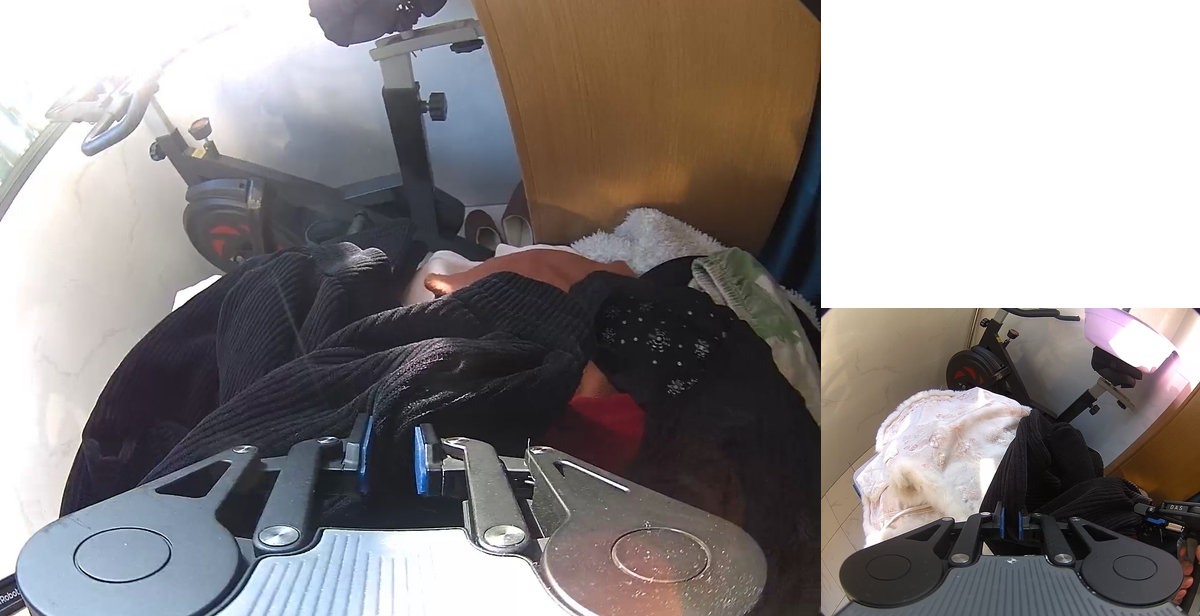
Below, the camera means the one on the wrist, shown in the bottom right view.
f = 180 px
From the viewpoint of this photo, the exercise bike near [986, 367] is 0.82 m away.
Out of the black ribbed knit garment near [1058, 462] and the purple basin near [1129, 336], closest to the camera is the black ribbed knit garment.
The distance from the camera to the spot at pixel [924, 479] is 0.23 m.
In this image, the depth of the spot at pixel [1053, 371] is roughly 0.98 m.
The spot at pixel [1054, 349] has a depth from the camera of 0.88 m.
Out of the spot at pixel [1150, 488] and the spot at pixel [1073, 408], the one further from the camera is the spot at pixel [1073, 408].
